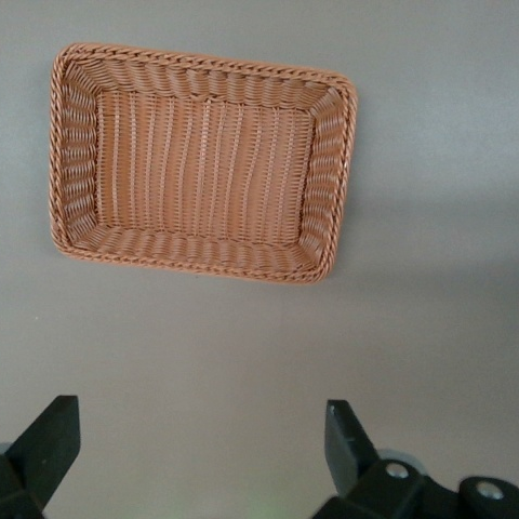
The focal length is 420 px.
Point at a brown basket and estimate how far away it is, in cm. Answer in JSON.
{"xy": [196, 162], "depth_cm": 53.8}
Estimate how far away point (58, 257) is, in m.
0.571
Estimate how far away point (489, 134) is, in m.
0.530
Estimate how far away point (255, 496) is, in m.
0.649
